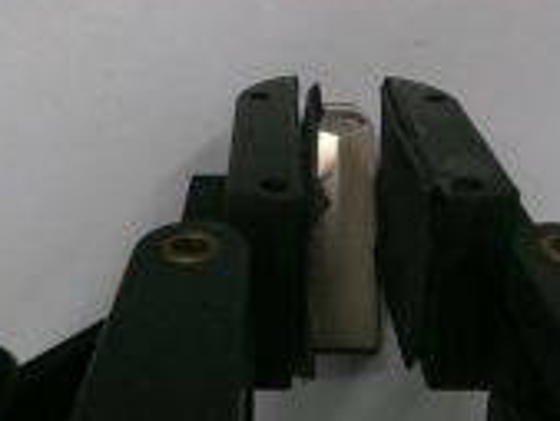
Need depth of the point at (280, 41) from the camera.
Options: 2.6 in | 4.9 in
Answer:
4.9 in
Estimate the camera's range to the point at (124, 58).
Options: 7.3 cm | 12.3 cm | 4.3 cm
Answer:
12.3 cm
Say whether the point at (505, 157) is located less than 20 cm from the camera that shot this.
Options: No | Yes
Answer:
Yes
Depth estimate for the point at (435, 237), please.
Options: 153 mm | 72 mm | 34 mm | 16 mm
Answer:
72 mm
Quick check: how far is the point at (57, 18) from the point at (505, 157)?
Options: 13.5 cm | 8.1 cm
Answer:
8.1 cm
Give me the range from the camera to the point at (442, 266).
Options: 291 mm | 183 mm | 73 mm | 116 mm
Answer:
73 mm
